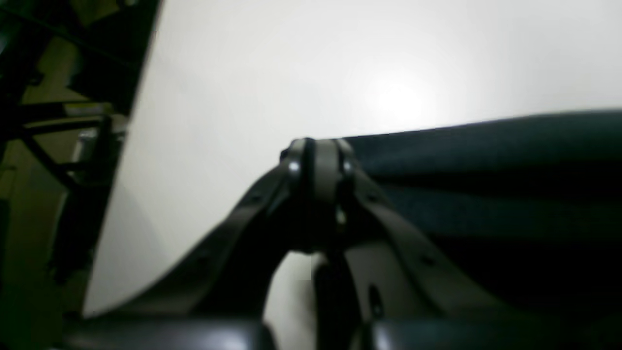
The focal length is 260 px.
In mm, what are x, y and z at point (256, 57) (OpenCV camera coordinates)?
(-58, -117, 257)

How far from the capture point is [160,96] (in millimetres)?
294

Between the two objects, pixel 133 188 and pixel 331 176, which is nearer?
pixel 331 176

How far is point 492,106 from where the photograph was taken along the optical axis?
167mm

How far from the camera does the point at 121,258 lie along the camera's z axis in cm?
24.3

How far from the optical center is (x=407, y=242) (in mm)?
67

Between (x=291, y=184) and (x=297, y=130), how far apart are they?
0.416ft

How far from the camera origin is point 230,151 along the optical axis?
0.234 m

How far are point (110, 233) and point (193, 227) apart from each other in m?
0.105

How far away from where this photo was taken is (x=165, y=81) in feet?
0.980

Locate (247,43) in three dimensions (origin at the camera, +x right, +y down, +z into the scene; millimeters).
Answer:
(-70, -136, 268)

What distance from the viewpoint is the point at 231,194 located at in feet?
0.720

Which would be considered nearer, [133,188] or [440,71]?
[440,71]

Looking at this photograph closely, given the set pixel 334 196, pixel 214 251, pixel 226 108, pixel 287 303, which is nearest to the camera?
pixel 214 251

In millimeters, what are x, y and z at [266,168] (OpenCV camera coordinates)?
(-40, -7, 215)

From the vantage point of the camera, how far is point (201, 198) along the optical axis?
0.753ft

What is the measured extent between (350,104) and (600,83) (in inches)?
5.86

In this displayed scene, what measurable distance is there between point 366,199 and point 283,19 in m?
0.243

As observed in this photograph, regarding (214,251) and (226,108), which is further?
(226,108)

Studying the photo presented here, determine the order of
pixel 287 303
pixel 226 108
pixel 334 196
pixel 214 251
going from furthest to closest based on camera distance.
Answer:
1. pixel 226 108
2. pixel 287 303
3. pixel 334 196
4. pixel 214 251

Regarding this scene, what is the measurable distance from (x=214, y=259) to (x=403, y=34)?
8.48 inches

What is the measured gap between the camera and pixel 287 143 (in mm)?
215

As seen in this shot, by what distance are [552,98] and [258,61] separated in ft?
0.754
